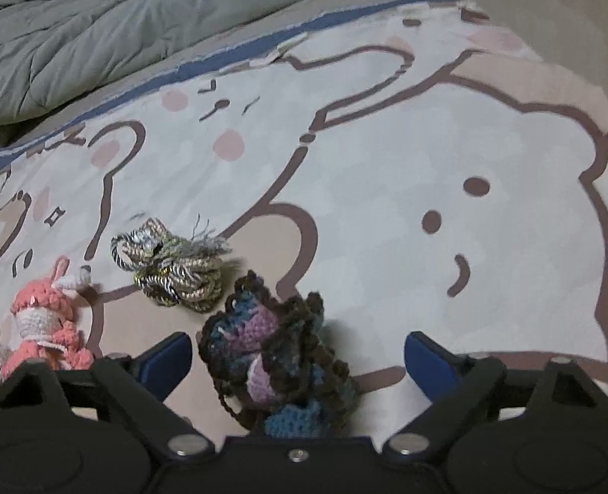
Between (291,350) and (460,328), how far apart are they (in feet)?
0.33

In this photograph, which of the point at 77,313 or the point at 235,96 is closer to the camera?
the point at 77,313

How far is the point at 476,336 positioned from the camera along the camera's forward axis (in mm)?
189

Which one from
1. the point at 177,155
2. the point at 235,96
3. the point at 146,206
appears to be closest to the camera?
the point at 146,206

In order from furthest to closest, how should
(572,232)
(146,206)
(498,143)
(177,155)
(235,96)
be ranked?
1. (235,96)
2. (177,155)
3. (146,206)
4. (498,143)
5. (572,232)

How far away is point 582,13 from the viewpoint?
358 millimetres

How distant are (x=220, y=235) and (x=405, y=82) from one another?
0.22 meters

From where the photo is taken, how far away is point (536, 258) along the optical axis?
0.663 ft

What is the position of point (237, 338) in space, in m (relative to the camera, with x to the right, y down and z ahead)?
(-0.030, 0.042, 0.167)

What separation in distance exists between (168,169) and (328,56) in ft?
0.68

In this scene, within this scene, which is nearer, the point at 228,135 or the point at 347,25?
the point at 228,135

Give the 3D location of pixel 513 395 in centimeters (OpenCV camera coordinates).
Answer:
(5.2, 3.7, 7.8)

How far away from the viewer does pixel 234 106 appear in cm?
36.9

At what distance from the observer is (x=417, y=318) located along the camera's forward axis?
206 millimetres

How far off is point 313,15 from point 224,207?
0.36 metres

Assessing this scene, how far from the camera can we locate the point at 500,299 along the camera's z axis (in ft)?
0.64

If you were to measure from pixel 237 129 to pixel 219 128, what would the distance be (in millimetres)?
22

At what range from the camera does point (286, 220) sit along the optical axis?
273 mm

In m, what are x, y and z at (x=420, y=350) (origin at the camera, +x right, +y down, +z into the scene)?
(0.039, 0.035, 0.120)

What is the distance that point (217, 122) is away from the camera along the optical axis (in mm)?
361

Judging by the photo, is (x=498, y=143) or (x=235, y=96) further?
(x=235, y=96)

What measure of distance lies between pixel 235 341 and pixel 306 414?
0.05 m

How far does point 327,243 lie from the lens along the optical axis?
0.25 metres
